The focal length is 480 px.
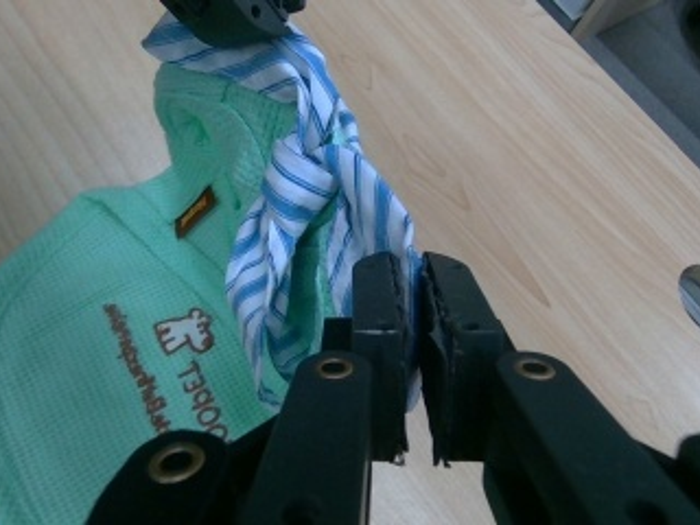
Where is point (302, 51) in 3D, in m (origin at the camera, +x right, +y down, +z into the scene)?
(-0.012, -0.055, 0.123)

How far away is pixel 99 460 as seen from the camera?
0.19m

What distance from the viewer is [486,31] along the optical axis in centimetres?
34.3

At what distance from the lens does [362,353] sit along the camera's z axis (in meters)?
0.07

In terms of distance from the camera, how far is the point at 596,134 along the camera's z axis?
12.71 inches

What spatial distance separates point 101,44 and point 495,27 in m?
0.26

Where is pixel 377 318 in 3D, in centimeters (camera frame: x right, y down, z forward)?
(0.4, 0.9, 7.6)

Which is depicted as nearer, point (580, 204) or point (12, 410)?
point (12, 410)

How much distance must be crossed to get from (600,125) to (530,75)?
0.200 feet

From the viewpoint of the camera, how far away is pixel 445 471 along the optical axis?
0.21 meters

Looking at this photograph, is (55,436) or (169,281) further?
(169,281)

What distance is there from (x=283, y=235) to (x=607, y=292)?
23.6cm

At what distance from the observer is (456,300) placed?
0.269 ft

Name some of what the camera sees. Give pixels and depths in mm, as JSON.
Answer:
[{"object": "blue-striped cloth strip", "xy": [302, 187], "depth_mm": 102}, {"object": "green garment", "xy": [68, 329], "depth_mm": 203}, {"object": "wooden counter", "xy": [561, 165], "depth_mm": 305}]

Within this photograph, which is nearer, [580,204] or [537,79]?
[580,204]

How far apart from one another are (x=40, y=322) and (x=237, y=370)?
84 millimetres

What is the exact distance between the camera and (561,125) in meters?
0.32

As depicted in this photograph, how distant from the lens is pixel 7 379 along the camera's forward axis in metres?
0.19
